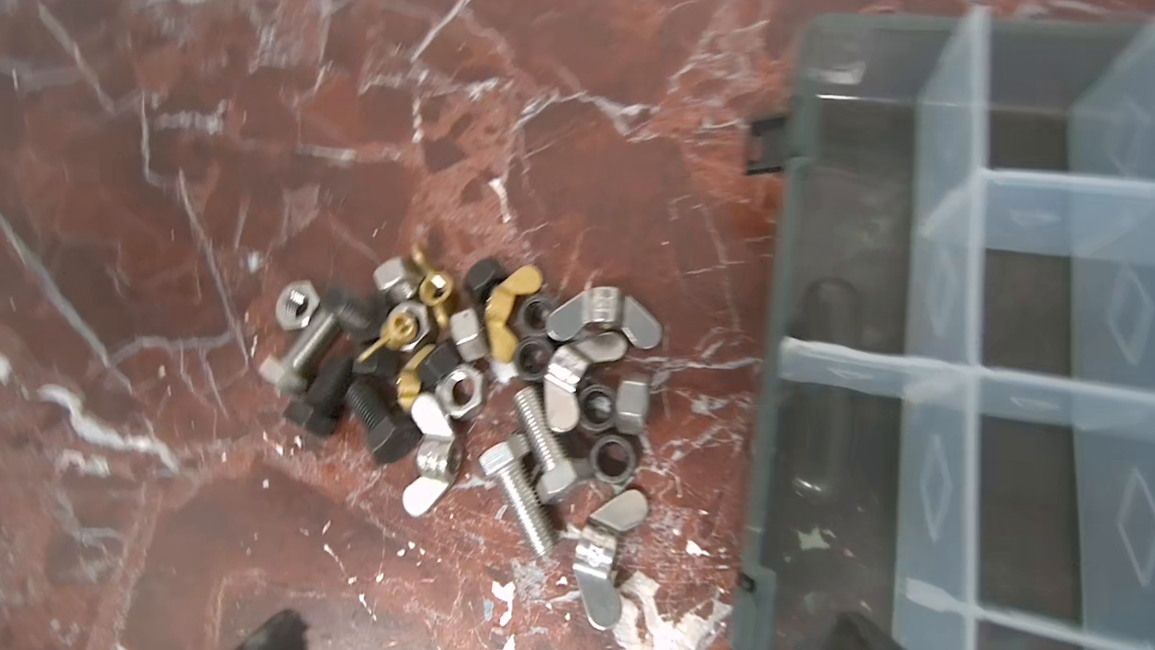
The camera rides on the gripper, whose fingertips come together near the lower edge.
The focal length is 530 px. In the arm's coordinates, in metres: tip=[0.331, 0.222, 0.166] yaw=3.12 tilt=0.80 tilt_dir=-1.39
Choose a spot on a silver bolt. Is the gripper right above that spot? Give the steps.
Silver bolt: pixel (503, 457)
Going straight down, the gripper lands at: (637, 562)
Offset right in the picture ≈ -0.057 m
Offset up in the picture ≈ 0.041 m
Picture right, in the arm's axes = (cos(yaw), sin(yaw)) = (cos(3.12), sin(3.12)) = (-1.000, 0.022)
Picture up, in the arm's axes = (-sin(yaw), cos(yaw)) = (-0.022, -1.000)
Move = offset right × picture right + offset up × picture up = -0.057 × (-1.000, 0.022) + 0.041 × (-0.022, -1.000) = (0.056, -0.042) m
Goal = tip + move = (0.331, 0.222) + (0.056, -0.042) = (0.387, 0.180) m
Distance to move = √(0.056² + (-0.042)²) = 0.070 m
Lined up (within 0.02 m)? 0.070 ≥ 0.02, so no
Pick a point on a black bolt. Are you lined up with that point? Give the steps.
Black bolt: pixel (392, 434)
Going straight down, the gripper lands at: (637, 562)
Offset right in the picture ≈ -0.112 m
Offset up in the picture ≈ 0.052 m
Picture right, in the arm's axes = (cos(yaw), sin(yaw)) = (cos(3.12), sin(3.12)) = (-1.000, 0.022)
Picture up, in the arm's axes = (-sin(yaw), cos(yaw)) = (-0.022, -1.000)
Move = offset right × picture right + offset up × picture up = -0.112 × (-1.000, 0.022) + 0.052 × (-0.022, -1.000) = (0.111, -0.054) m
Goal = tip + move = (0.331, 0.222) + (0.111, -0.054) = (0.442, 0.168) m
Distance to move = √(0.111² + (-0.054)²) = 0.123 m
Lined up (within 0.02 m)? 0.123 ≥ 0.02, so no
